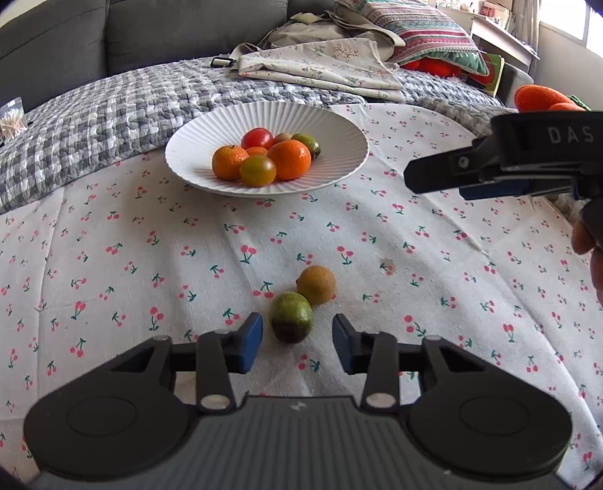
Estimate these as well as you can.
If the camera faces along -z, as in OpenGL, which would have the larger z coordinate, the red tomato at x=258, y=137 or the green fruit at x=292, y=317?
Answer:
the green fruit
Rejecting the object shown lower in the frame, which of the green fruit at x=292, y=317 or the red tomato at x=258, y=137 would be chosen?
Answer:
the red tomato
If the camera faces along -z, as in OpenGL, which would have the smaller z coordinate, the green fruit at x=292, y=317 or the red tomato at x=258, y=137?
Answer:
the red tomato
